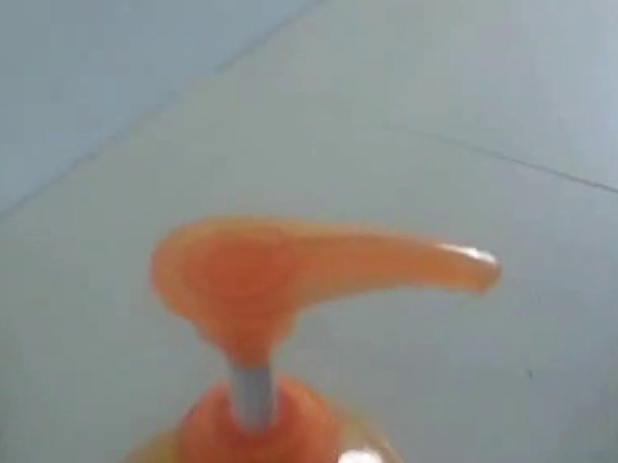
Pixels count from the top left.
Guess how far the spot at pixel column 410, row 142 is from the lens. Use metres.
approx. 0.646m
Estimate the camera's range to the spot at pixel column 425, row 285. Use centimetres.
approx. 51.9cm
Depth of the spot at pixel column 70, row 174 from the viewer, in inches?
approx. 25.1in
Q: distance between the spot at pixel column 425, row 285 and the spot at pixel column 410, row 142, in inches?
approx. 6.5in
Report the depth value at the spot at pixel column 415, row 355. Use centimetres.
approx. 48.6cm
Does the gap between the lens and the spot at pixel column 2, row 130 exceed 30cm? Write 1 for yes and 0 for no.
1
